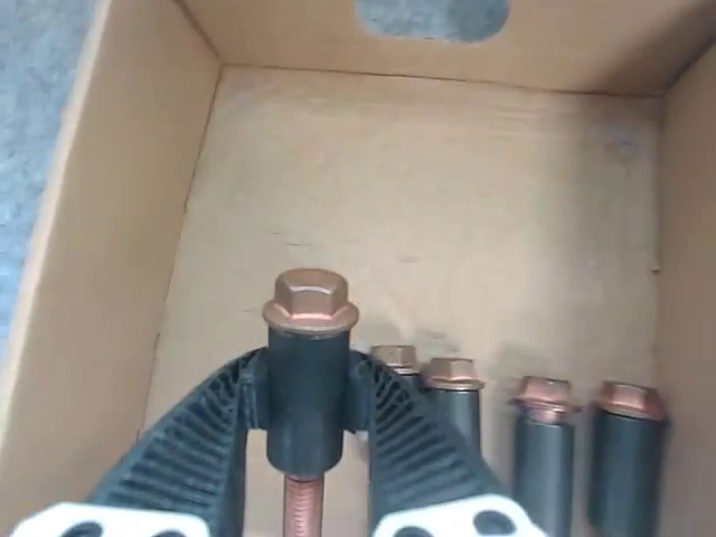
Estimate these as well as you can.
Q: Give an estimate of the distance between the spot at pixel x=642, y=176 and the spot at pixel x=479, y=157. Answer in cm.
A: roughly 6.3 centimetres
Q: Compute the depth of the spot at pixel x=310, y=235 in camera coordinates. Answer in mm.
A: roughly 213 millimetres
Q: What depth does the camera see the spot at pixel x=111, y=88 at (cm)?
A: roughly 16.9 centimetres
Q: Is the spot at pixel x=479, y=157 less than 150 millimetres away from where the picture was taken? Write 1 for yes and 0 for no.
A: 0
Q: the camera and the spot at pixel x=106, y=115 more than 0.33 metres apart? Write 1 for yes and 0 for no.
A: 0
